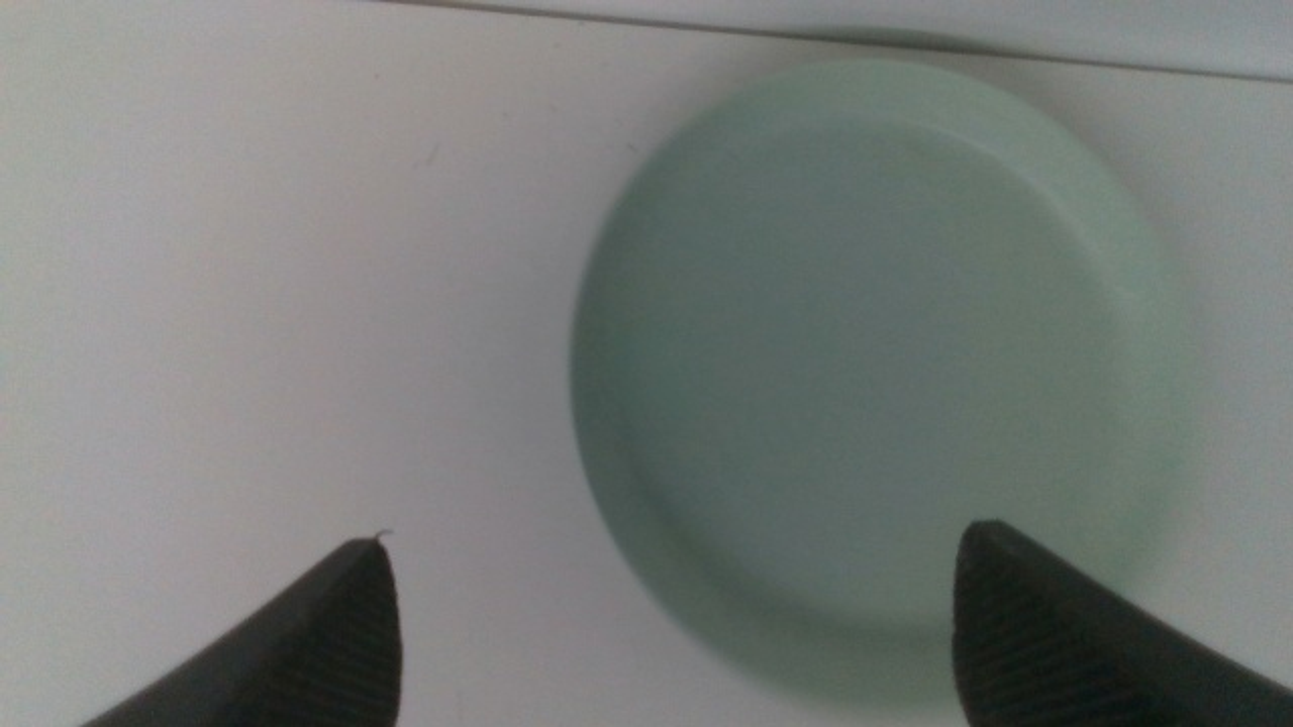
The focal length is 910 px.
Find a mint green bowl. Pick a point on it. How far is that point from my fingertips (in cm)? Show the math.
Where the fingertips would meet: at (676, 602), depth ≈ 11.9 cm
Mint green bowl: at (881, 336), depth ≈ 29.3 cm
Ahead = object depth - fingertip depth = 29.3 - 11.9 = 17.4 cm
Right of the fingertips ≈ 7.2 cm
Down from the fingertips ≈ -4.0 cm
Total distance = √(ahead² + right² + down²) = √(17.4² + 7.2² + (-4.0)²) = 19.3 cm
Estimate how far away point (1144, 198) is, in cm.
31.0
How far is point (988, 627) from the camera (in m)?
0.107
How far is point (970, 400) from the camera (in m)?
0.294
